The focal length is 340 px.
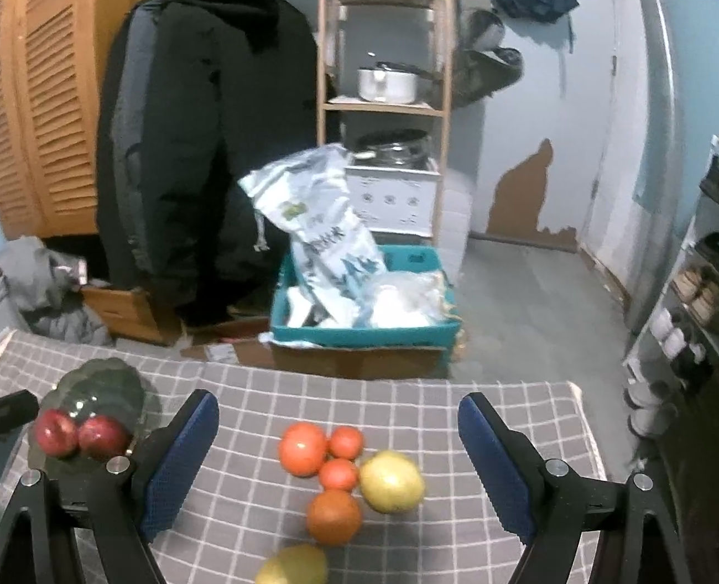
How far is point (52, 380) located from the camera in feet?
1.400

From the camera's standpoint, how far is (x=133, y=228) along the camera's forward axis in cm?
62.7

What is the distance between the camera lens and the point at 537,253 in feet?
5.319

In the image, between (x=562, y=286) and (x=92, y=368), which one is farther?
(x=562, y=286)

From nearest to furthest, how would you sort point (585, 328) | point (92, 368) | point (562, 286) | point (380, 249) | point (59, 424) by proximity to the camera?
1. point (59, 424)
2. point (92, 368)
3. point (380, 249)
4. point (585, 328)
5. point (562, 286)

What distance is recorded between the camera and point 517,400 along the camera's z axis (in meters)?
0.443

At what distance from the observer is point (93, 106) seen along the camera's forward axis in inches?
20.91

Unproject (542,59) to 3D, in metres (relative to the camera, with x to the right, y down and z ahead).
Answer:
(0.848, -1.061, 1.121)

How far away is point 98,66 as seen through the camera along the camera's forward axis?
47.8 cm

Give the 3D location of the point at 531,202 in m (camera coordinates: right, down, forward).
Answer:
(0.887, -0.464, 1.553)

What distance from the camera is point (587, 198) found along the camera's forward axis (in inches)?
58.43

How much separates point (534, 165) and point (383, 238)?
43.69 inches

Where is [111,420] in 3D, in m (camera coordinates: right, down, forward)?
(-0.328, 0.168, 0.342)

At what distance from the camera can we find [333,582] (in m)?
0.261

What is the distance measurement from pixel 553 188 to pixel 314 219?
142.8 cm

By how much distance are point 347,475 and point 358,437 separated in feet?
0.173

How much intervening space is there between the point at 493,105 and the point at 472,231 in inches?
26.13

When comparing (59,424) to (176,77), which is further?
(176,77)

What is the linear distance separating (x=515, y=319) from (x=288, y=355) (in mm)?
923

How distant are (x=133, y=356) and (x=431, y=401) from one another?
485 millimetres

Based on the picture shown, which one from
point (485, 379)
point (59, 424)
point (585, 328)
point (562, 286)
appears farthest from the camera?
point (562, 286)

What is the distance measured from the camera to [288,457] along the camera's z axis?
0.341 meters

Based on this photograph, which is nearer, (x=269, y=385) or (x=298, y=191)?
(x=269, y=385)
